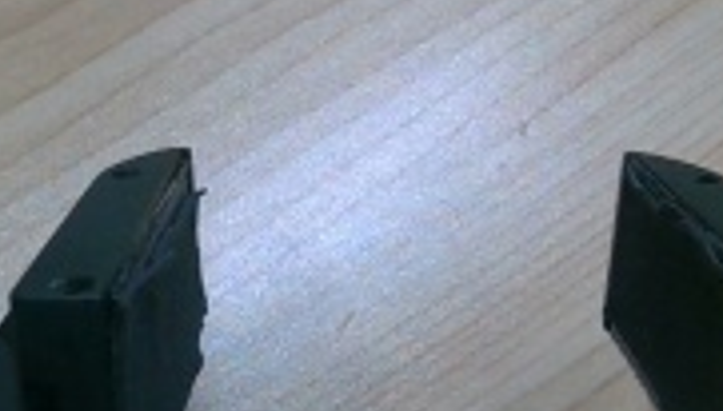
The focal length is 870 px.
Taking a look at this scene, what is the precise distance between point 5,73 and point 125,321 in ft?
0.263

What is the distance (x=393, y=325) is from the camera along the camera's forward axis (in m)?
0.134

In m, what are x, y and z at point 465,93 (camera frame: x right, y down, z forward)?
(0.019, -0.020, 0.157)

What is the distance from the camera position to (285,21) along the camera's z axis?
156mm

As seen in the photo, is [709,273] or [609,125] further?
[609,125]

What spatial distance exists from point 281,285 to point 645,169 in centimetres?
5.8

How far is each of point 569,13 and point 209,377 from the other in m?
0.100

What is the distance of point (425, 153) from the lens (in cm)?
15.0

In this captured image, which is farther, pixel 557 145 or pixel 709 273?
pixel 557 145

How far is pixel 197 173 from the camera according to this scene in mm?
139

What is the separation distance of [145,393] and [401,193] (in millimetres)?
71

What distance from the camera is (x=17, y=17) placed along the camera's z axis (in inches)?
5.68

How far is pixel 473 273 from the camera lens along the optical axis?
141mm

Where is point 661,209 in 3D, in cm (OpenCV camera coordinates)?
(3.3, 0.0, 9.5)

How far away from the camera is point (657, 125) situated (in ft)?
0.537

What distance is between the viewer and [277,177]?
142mm

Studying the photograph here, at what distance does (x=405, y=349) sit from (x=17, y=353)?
0.230ft

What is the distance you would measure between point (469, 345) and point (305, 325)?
0.026 metres

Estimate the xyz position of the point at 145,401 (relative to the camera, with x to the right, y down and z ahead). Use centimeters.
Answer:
(-2.1, 1.9, 8.3)

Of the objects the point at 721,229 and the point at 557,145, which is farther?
the point at 557,145

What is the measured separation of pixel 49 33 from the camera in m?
0.144
